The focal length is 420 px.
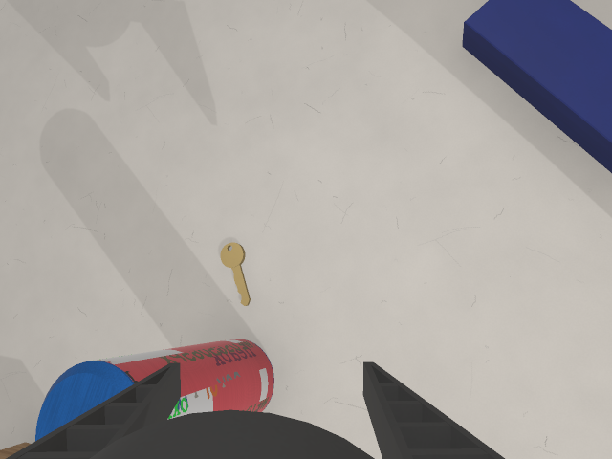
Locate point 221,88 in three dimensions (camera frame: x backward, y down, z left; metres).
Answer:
(-0.331, -0.111, 0.067)

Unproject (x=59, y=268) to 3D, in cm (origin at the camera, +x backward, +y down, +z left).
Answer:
(-34.9, 3.2, 20.5)

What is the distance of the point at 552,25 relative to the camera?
23.7cm

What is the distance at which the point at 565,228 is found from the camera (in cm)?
24.0

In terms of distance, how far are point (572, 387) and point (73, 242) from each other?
14.47 inches

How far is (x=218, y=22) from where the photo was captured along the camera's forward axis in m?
0.343

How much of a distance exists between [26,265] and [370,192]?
301 millimetres

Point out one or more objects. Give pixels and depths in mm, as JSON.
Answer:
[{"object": "block", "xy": [551, 64], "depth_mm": 233}, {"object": "key", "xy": [235, 263], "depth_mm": 297}, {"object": "can", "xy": [203, 381], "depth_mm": 199}]

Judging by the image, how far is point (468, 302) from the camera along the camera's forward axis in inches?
9.81

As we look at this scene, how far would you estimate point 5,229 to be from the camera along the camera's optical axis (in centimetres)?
37.6

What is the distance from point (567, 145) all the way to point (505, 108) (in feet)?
0.139

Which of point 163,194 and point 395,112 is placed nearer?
point 395,112

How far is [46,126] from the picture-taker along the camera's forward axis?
1.257 feet

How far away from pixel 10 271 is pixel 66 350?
0.096 meters

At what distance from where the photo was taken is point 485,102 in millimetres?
267

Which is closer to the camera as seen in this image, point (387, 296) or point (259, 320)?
point (387, 296)

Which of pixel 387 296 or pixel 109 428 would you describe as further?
pixel 387 296

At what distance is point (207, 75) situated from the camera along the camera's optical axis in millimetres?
338
